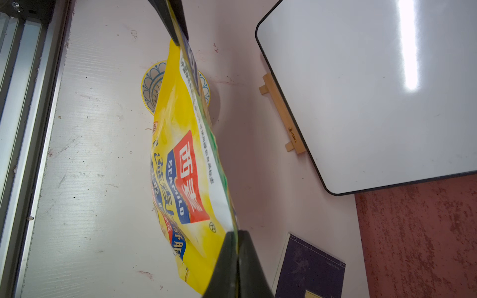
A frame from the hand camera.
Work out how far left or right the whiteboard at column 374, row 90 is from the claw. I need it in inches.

9.8 inches to the right.

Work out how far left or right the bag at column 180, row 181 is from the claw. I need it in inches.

1.8 inches to the left.

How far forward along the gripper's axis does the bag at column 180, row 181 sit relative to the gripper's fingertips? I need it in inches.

Approx. 1.9 inches.

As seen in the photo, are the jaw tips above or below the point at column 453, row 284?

The jaw tips appear above the point at column 453, row 284 in the photo.

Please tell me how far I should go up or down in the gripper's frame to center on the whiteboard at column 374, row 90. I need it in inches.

Move the gripper 1.4 inches up.

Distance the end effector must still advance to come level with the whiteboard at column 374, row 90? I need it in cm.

About 25.1 centimetres, forward only.

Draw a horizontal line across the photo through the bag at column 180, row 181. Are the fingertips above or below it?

In the photo, the fingertips are below the bag at column 180, row 181.

